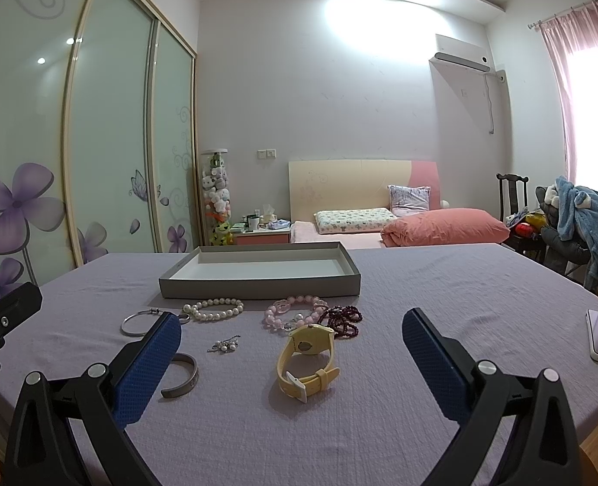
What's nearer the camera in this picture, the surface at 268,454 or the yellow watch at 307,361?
surface at 268,454
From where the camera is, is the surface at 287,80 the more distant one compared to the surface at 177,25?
yes
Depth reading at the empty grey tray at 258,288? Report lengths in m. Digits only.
0.397
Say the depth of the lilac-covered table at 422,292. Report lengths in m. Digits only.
0.394
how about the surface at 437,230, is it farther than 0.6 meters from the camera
yes
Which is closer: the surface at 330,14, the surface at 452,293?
surface at 452,293
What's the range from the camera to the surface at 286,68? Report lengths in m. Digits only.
2.181
